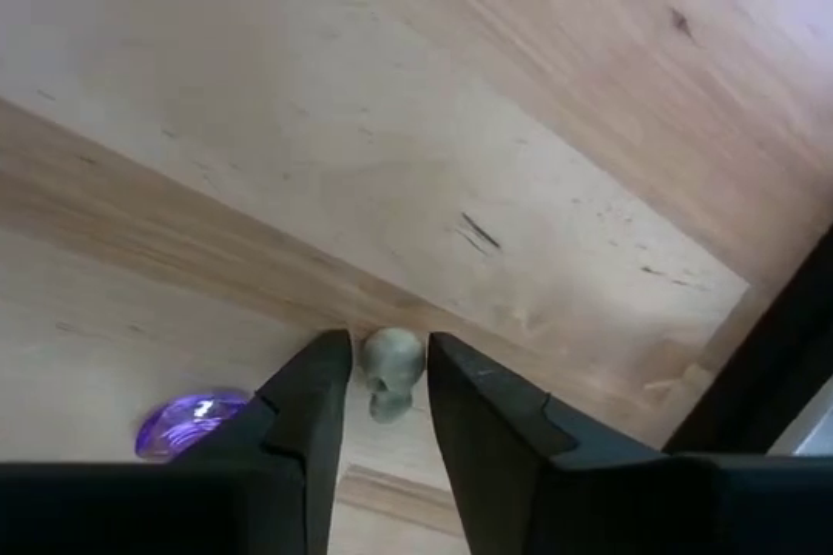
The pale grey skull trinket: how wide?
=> About 1.2 centimeters
